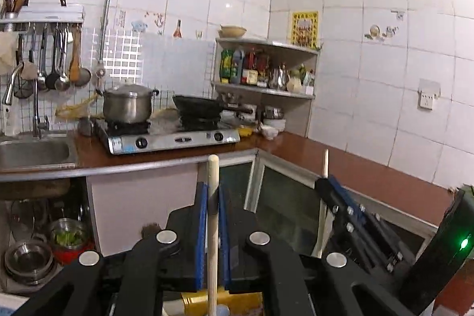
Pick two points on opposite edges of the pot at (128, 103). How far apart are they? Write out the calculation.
Real span ~ 18.3 cm
Edge pixels: (130, 84), (130, 123)
Apparent span = 123 - 84 = 39 px
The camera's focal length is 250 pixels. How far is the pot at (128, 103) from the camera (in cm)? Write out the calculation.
Distance = focal length * real span / apparent span = 250 * 18.3 / 39 = 117.3 cm
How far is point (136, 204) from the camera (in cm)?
108.8
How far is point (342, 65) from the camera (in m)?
1.477
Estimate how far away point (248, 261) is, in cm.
7.1
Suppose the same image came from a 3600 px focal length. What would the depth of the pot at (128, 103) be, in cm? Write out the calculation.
Distance = focal length * real span / apparent span = 3600 * 18.3 / 39 = 1689.2 cm
